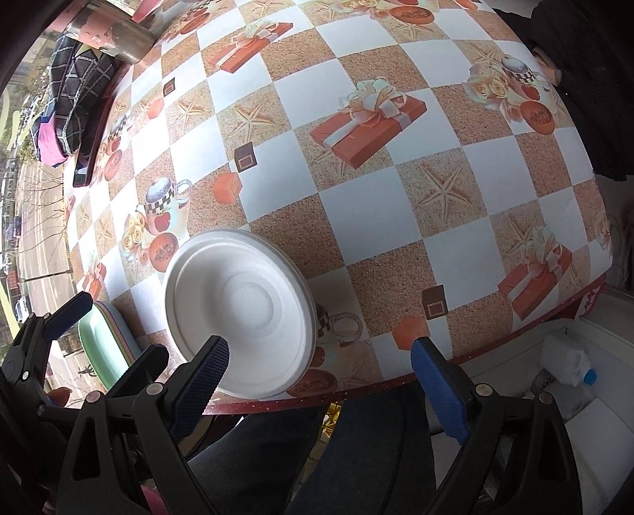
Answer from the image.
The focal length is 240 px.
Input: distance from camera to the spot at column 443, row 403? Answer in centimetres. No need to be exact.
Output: About 7cm.
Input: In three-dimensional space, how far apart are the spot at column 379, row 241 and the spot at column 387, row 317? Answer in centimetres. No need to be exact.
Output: About 6cm.
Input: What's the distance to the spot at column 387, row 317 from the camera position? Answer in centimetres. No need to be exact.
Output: About 19cm.
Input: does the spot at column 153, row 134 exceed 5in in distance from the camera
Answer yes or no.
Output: Yes.
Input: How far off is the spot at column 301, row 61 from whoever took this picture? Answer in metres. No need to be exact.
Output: About 0.17m.
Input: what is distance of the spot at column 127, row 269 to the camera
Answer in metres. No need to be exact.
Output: About 0.24m.
